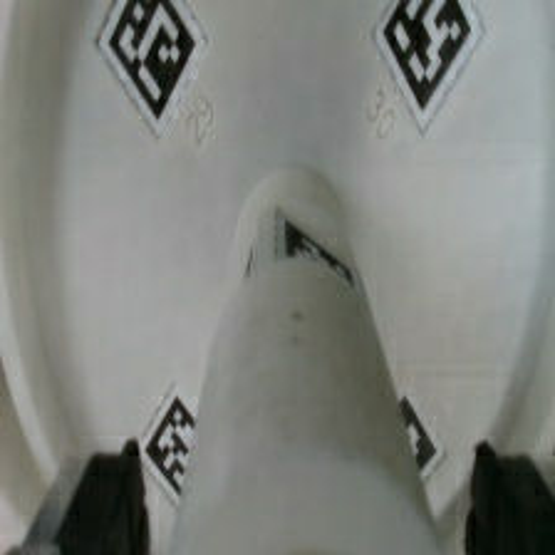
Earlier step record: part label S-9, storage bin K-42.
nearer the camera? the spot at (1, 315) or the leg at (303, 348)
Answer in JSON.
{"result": "leg at (303, 348)"}
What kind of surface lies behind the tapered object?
It is a smooth, whitish surface with a raised, curved rim and black-and-white markers.
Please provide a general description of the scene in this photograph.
A pale, tapered, rounded object extends from the bottom of the view towards a light-coloured, rounded piece with a raised rim. Black-and-white diamond-shaped markers appear on that piece, with the numbers 29 and 30 beside the upper two. Dark gripper fingers are visible at the lower left and lower right.
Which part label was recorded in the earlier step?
Part label S-9
